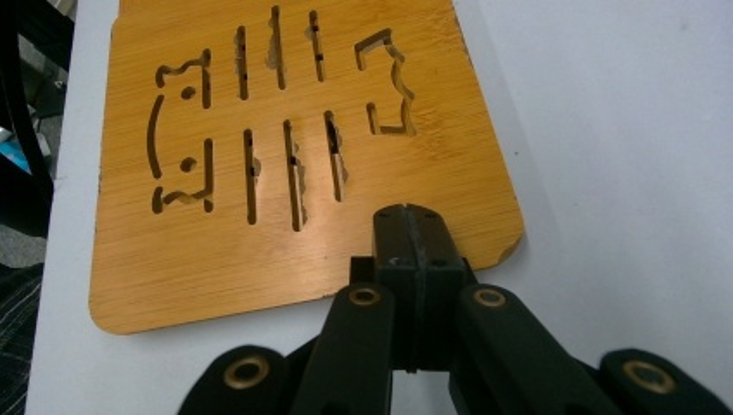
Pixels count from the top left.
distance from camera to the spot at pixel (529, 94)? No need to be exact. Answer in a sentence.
Relative to the camera, the spot at pixel (529, 94) sits at a depth of 0.14 m.
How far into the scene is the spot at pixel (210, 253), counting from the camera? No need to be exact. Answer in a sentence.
The spot at pixel (210, 253) appears at a camera distance of 0.12 m.
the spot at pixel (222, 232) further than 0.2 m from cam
No
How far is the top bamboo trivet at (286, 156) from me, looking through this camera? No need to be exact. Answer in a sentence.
The top bamboo trivet at (286, 156) sits 0.13 m from the camera.
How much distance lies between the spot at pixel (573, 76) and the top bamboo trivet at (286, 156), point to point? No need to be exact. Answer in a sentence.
Taking depth into account, the spot at pixel (573, 76) and the top bamboo trivet at (286, 156) are 0.11 m apart.
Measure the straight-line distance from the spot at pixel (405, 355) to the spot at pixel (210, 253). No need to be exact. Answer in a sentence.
The segment joining the spot at pixel (405, 355) and the spot at pixel (210, 253) has a length of 0.08 m.
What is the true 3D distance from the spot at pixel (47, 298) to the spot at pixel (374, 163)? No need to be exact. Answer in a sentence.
From the spot at pixel (47, 298) to the spot at pixel (374, 163) it is 0.13 m.
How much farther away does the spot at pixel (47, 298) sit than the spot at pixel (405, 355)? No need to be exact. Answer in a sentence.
The distance from the camera to the spot at pixel (47, 298) minus the distance to the spot at pixel (405, 355) comes out to 0.07 m.
